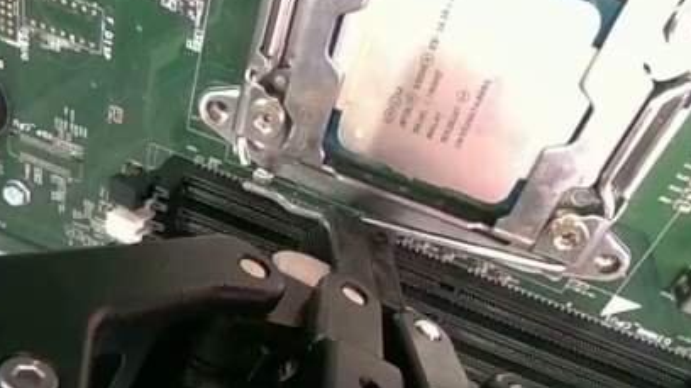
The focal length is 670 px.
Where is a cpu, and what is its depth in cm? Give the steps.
Location: (491, 77)
Opposite edges: (362, 34), (580, 122)
Apparent size = sqrt((580 - 362)^2 + (122 - 34)^2) = 235 px
True size ≈ 4.5 cm
Depth = focal length * true size / apparent size = 670 * 4.5 / 235 = 12.8 cm
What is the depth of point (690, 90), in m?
0.121
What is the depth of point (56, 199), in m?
0.186
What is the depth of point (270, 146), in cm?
15.2
